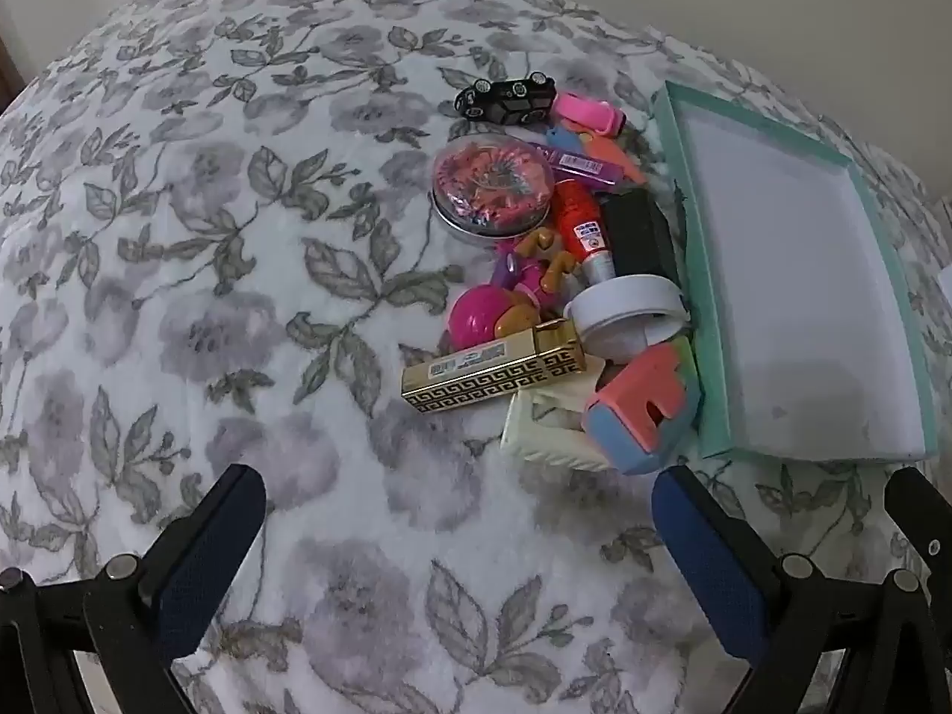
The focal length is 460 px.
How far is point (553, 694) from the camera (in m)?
0.16
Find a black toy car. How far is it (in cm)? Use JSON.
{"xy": [501, 102], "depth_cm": 28.1}
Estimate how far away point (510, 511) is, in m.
0.20
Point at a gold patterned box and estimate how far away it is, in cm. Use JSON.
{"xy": [538, 355], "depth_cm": 17.8}
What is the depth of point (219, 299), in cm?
23.0
